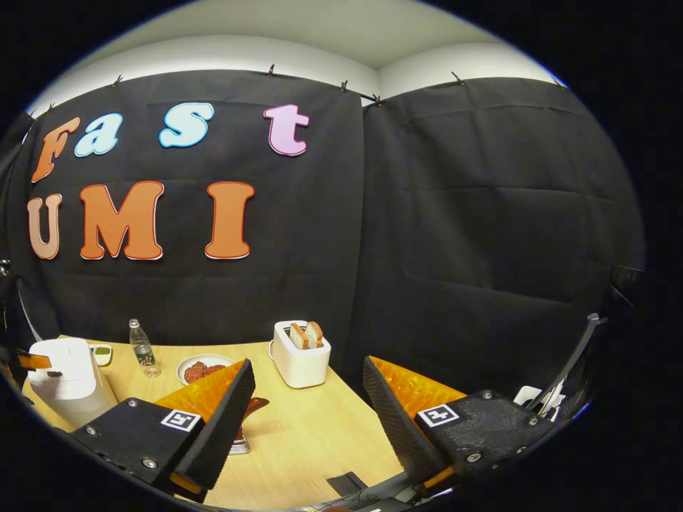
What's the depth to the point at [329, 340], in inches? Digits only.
39.4

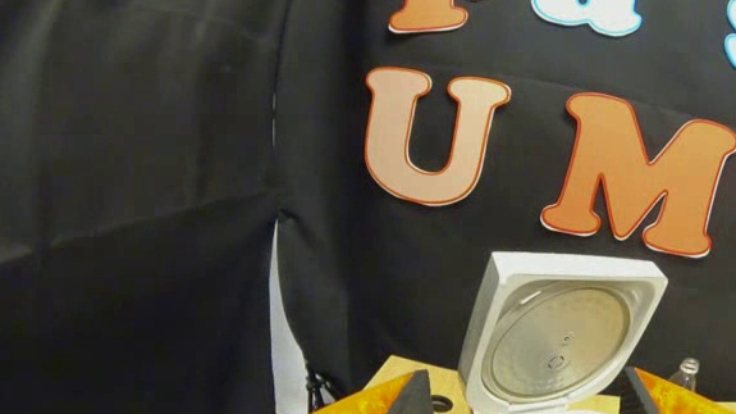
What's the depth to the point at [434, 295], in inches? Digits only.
34.8

